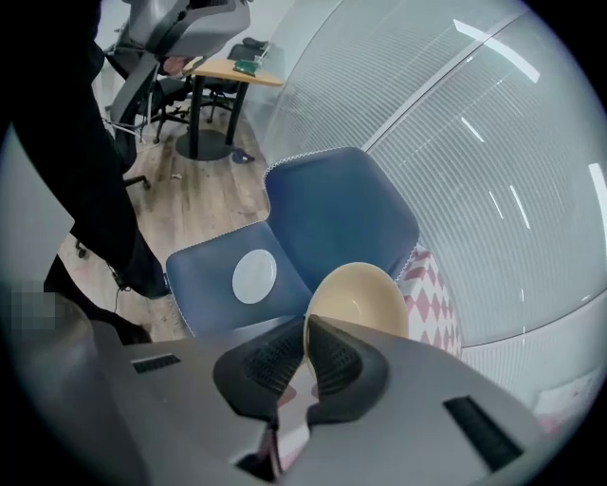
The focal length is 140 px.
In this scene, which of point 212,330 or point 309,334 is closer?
point 309,334

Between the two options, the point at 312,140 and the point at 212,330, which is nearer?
the point at 212,330

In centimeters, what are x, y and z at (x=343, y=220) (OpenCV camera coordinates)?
(9.3, -6.2, 35.5)

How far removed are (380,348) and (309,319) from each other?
0.06 m

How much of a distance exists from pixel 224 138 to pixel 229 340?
1.82 meters

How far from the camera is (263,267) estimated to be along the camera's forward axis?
1.526 ft

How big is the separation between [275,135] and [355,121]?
0.88m

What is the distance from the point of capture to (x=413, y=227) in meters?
0.29

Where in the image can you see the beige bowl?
[366,295]

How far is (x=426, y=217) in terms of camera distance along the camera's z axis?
1.674ft

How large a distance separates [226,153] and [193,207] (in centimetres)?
69.1

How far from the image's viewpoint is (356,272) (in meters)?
0.14

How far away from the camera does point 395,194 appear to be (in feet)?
0.97

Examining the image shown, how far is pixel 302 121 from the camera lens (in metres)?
0.89

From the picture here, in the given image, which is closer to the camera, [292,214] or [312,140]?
[292,214]

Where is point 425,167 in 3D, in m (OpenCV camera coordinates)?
(0.495, -0.325, 0.458)

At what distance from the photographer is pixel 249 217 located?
105.0 cm

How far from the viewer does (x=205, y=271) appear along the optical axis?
379mm
